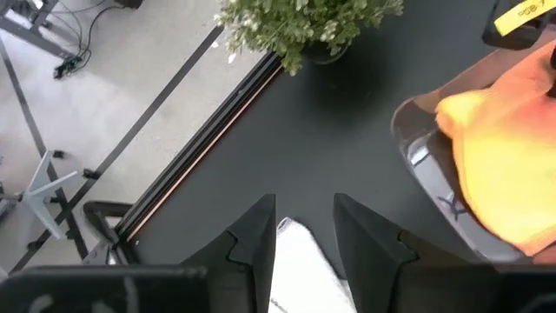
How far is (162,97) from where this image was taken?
1.71 m

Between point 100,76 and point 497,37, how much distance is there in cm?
237.3

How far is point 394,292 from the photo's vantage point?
0.06 meters

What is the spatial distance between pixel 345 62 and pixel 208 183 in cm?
26.3

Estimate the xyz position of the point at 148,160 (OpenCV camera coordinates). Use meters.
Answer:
(-0.764, 0.007, 1.621)

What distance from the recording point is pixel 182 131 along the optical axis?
1569 millimetres

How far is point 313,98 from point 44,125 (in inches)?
100.62

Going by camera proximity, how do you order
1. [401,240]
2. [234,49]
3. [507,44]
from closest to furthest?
1. [401,240]
2. [507,44]
3. [234,49]

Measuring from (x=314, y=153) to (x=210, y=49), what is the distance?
4.913 feet

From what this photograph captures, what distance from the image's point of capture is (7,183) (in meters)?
2.14

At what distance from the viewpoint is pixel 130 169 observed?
1658 mm

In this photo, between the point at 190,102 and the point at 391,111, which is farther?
the point at 190,102

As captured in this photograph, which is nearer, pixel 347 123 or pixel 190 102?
pixel 347 123

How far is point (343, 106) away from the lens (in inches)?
14.59

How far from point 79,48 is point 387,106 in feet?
8.69

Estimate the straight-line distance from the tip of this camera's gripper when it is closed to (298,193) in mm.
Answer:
258

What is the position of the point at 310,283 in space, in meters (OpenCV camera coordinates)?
(0.035, 0.141, 0.320)

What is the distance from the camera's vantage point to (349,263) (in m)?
0.09

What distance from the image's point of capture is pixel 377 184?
13.04 inches

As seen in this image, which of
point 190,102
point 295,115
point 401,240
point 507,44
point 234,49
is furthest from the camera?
point 190,102

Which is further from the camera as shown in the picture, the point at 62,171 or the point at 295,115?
the point at 62,171

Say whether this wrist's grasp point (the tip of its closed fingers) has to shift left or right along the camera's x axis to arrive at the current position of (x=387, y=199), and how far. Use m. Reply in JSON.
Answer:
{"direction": "right", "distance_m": 0.113}

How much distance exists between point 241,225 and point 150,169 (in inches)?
66.23

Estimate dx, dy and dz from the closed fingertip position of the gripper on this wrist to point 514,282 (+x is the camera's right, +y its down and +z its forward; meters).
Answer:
(0.020, -0.004, -0.074)

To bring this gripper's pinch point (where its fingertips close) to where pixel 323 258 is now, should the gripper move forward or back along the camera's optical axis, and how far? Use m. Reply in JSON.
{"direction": "forward", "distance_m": 0.215}

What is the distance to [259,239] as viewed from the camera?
0.226 ft

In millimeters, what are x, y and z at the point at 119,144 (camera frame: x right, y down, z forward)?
(-1011, -91, 1756)
